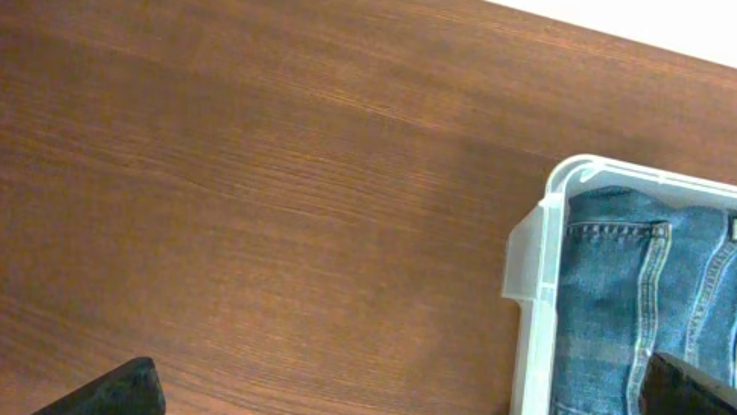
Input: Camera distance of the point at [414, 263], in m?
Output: 0.427
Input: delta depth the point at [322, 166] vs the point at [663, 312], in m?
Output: 0.135
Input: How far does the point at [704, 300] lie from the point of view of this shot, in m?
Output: 0.314
